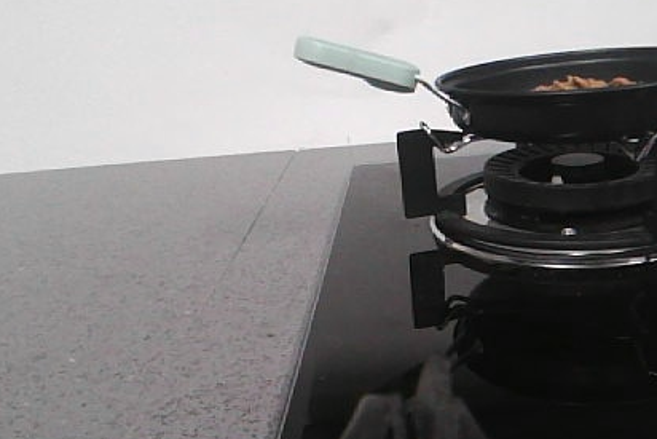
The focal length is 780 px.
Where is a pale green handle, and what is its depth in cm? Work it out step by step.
Position in the image: (389, 74)
Edges: (296, 48), (417, 81)
Size in pixels = sqrt((417 - 296)^2 + (81 - 48)^2) = 125 px
Physical size ≈ 6.3 cm
Depth = focal length * physical size / size in pixels = 780 * 6.3 / 125 = 39.3 cm
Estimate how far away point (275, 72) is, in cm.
69.9
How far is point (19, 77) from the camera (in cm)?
69.3
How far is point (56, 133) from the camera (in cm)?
71.3
